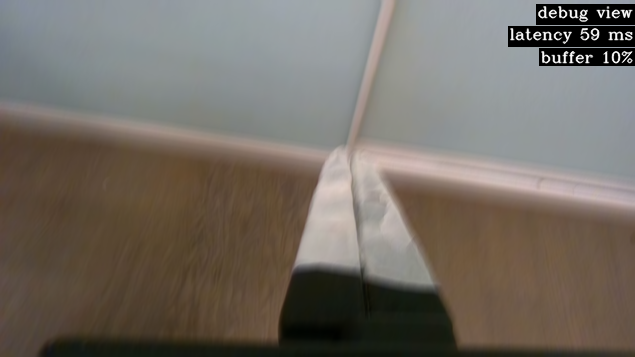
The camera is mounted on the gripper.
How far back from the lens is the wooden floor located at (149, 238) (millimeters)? 677 mm.
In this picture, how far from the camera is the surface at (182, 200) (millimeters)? 715 mm.
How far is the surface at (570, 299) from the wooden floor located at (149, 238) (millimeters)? 912 mm.
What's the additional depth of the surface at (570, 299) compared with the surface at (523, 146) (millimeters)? 119 mm.
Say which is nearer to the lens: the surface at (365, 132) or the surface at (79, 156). The surface at (365, 132).
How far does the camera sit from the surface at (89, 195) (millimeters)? 704 mm.
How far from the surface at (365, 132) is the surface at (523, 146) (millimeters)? 279 mm.
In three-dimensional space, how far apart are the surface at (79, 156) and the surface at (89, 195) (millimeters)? 107 mm.
